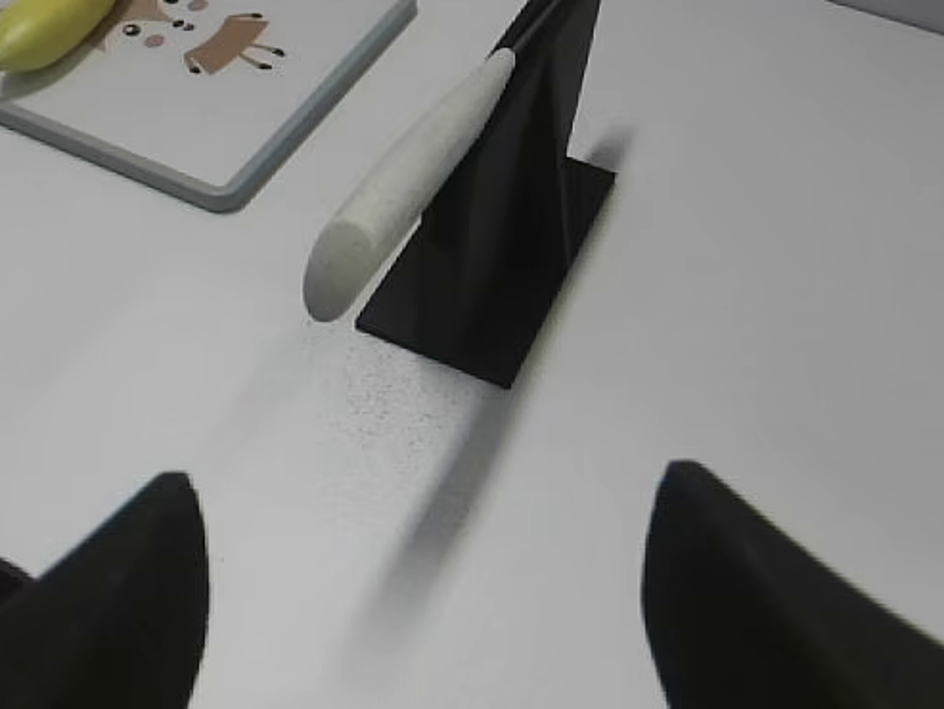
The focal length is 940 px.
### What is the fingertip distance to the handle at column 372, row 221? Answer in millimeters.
roughly 165 millimeters

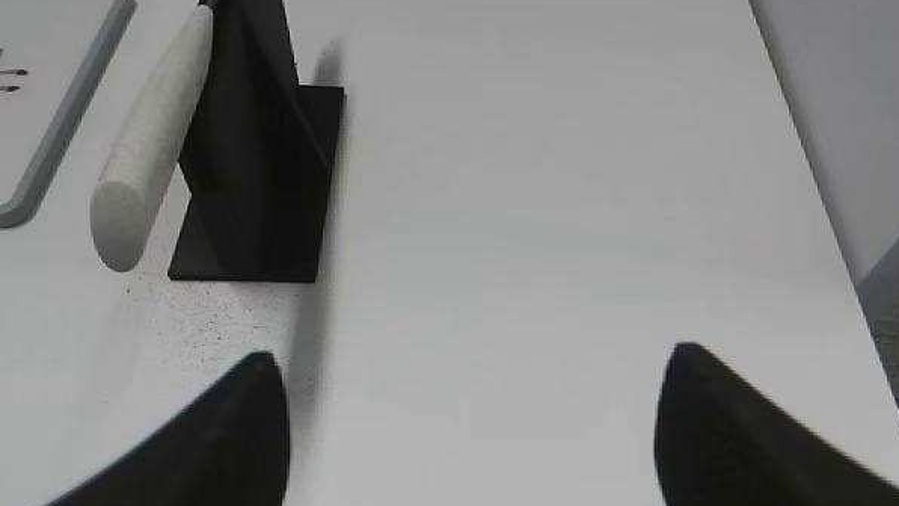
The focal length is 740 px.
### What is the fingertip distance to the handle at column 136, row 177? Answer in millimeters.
roughly 184 millimeters

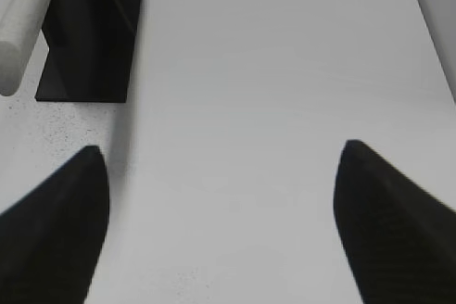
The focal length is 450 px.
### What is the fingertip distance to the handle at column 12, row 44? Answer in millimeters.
roughly 181 millimeters

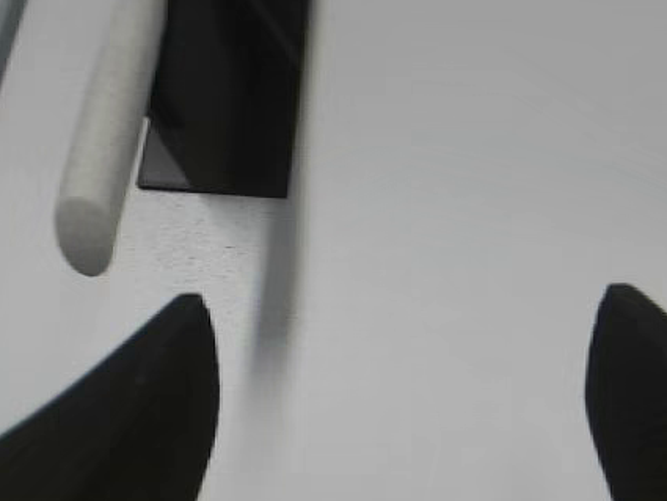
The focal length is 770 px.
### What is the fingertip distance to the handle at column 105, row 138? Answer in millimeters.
roughly 170 millimeters

